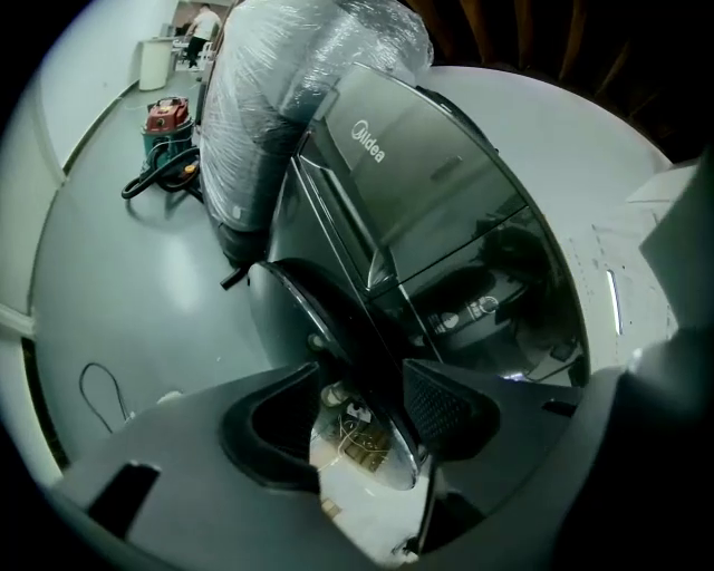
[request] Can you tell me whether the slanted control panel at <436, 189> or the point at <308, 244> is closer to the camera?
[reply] slanted control panel at <436, 189>
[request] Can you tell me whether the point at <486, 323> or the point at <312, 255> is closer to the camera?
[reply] point at <486, 323>
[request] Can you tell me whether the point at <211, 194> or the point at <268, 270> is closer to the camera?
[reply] point at <268, 270>
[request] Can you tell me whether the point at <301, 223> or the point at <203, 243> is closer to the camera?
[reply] point at <301, 223>
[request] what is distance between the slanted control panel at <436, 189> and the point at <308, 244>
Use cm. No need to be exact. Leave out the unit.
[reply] 15
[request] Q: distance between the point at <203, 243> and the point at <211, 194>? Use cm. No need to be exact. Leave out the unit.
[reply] 33
